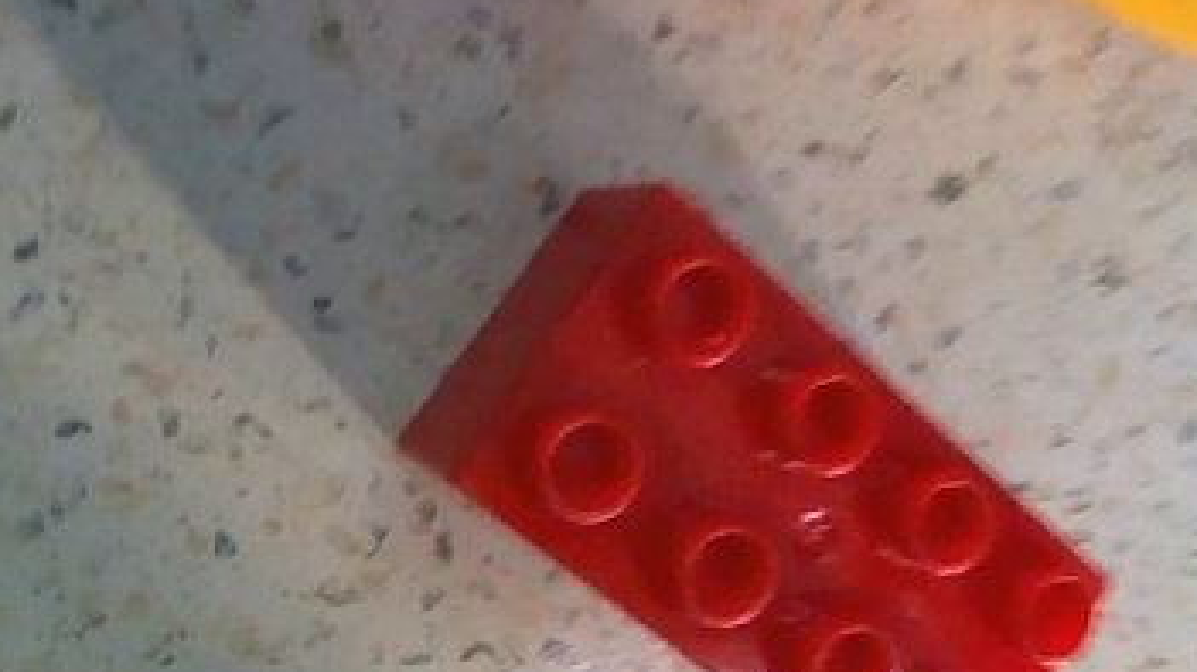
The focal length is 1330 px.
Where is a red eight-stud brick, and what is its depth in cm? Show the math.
Position in the image: (755, 503)
Edges: (672, 645), (873, 369)
Size in pixels = √((873 − 672)² + (645 − 369)²) = 341 px
Actual size ≈ 3.0 cm
Depth = focal length × actual size ÷ size in pixels = 1330 × 3.0 ÷ 341 = 11.7 cm
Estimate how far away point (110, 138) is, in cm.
11.5
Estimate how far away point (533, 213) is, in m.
0.128
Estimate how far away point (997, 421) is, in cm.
14.8
